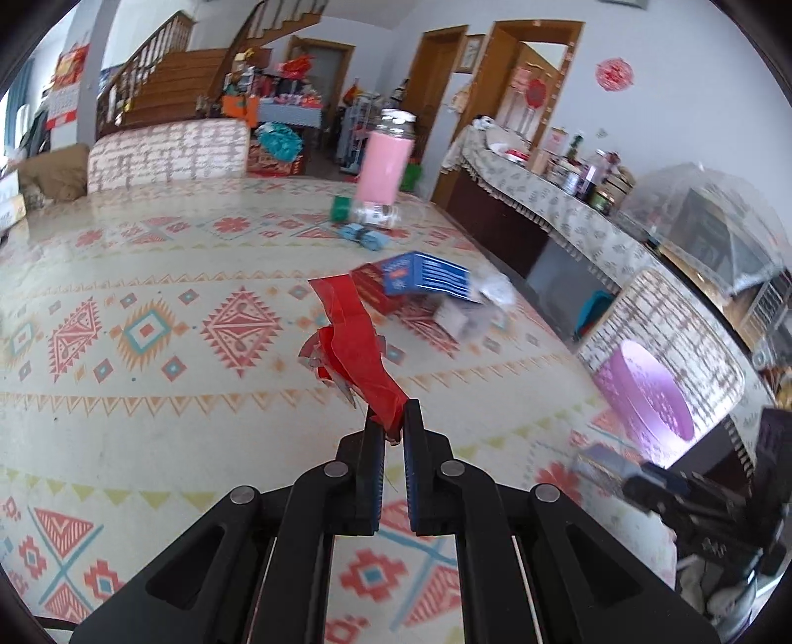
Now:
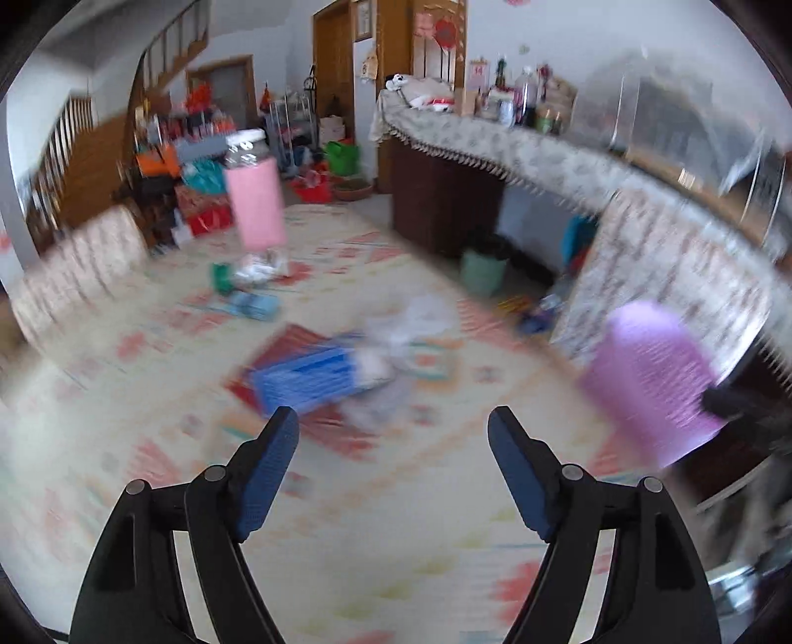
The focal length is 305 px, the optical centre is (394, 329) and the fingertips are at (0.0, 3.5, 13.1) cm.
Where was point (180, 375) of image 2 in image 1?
[292, 259]
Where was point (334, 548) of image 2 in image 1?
[422, 405]
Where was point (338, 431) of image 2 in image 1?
[431, 332]
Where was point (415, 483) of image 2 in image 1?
[484, 382]
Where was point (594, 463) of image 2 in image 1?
[596, 418]
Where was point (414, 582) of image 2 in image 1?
[480, 449]
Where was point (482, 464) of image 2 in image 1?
[528, 387]
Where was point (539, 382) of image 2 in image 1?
[566, 359]
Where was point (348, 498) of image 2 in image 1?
[434, 375]
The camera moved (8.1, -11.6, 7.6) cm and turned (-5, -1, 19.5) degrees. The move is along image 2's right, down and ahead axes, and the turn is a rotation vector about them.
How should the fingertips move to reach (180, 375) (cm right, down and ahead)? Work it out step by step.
Match in image 1: (292, 259)
Lens distortion: too large to triangulate
Depth by eye ≈ 25.7 cm
Right of the camera ≈ -22.2 cm
Down from the camera ≈ 4.8 cm
From the fingertips = (right, down, depth) - fingertips = (-22.2, 4.8, 25.7) - (0.0, 3.5, 13.1) = (-22.2, 1.3, 12.6) cm
Between the fingers? no
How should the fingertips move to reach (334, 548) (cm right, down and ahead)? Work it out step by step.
Match in image 1: (422, 405)
Lens distortion: too large to triangulate
Depth by eye ≈ 16.1 cm
Right of the camera ≈ -3.9 cm
Down from the camera ≈ 14.5 cm
From the fingertips = (right, down, depth) - fingertips = (-3.9, 14.5, 16.1) - (0.0, 3.5, 13.1) = (-3.9, 11.0, 3.0) cm
Between the fingers? no
